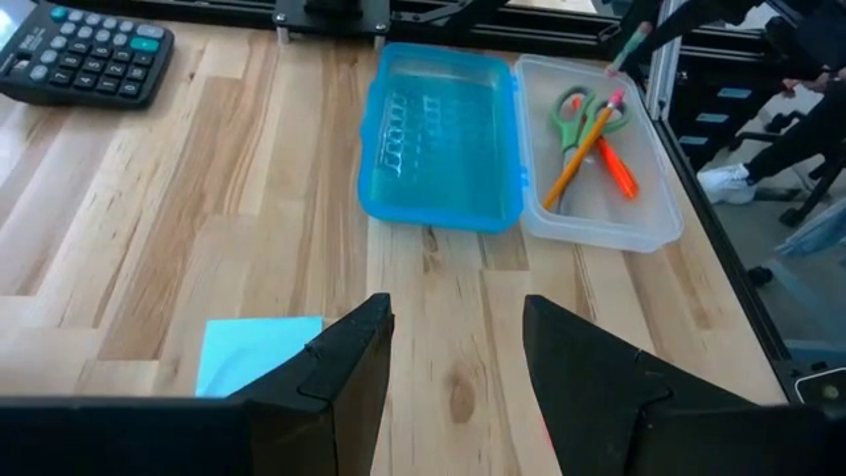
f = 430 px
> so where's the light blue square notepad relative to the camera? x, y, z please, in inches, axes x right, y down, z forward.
(-4.7, 2.7, 11.2)
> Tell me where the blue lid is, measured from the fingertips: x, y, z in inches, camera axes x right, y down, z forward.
(0.1, -3.1, 11.2)
